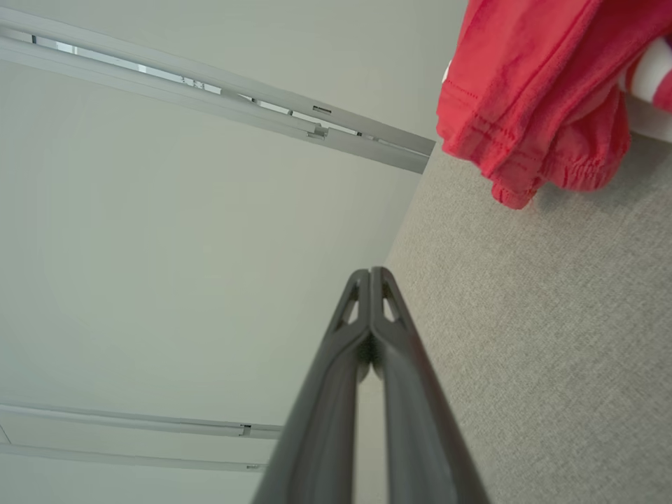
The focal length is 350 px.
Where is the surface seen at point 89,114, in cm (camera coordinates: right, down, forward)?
(-44.1, -24.7, 63.9)

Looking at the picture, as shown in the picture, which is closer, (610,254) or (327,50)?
(610,254)

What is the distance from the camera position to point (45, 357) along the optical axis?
0.936 metres

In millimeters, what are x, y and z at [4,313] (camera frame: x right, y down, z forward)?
(-796, 149, 855)

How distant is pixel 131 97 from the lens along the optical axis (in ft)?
2.067

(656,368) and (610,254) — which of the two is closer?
(656,368)

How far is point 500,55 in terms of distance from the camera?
128 millimetres

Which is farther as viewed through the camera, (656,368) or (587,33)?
(656,368)

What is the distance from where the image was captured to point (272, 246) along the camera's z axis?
2.616ft

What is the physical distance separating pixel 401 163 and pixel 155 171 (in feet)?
1.603

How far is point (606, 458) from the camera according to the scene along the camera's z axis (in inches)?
5.55

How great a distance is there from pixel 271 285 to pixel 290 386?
36.9cm

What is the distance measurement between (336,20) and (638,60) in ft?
1.939

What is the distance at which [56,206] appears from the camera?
72.0 cm

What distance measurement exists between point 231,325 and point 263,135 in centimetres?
49.2

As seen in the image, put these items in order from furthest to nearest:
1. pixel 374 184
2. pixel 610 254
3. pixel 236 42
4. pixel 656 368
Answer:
pixel 374 184 → pixel 236 42 → pixel 610 254 → pixel 656 368

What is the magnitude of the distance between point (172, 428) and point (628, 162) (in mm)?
1293

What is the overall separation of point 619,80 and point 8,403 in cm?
147.8

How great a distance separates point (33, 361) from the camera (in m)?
0.941

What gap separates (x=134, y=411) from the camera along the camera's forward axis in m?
1.064

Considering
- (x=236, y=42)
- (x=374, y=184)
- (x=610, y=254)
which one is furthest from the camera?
(x=374, y=184)

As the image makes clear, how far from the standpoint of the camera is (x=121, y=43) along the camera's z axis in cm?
59.0

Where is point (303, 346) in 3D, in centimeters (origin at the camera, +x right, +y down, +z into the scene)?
(-8.7, 25.9, 96.4)
